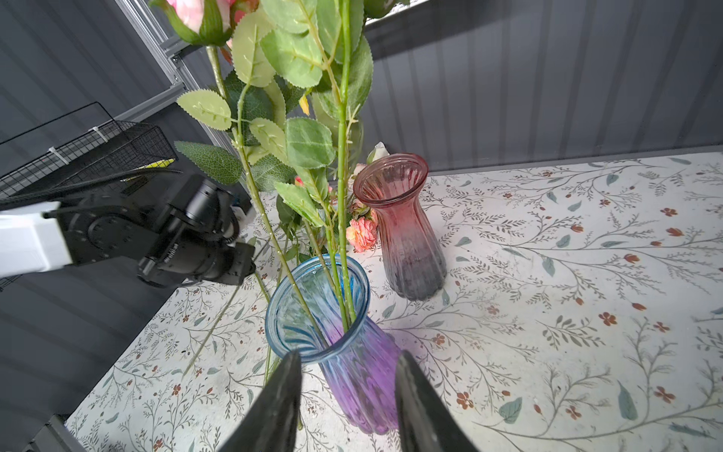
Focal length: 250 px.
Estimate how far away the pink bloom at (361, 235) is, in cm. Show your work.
Real size ≈ 6.9 cm
Endpoints: (361, 217), (361, 251)
Size in pixels = 251 − 217 = 34 px
Distance = focal length × real size / size in pixels = 250 × 6.9 / 34 = 50.7 cm
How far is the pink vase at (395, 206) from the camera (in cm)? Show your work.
Real size ≈ 22.0 cm
Endpoints: (386, 156), (412, 299)
Size in pixels = √((412 − 386)² + (299 − 156)²) = 145 px
Distance = focal length × real size / size in pixels = 250 × 22.0 / 145 = 37.9 cm
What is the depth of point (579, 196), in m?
0.458
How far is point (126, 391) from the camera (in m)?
0.515
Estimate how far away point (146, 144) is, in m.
0.676
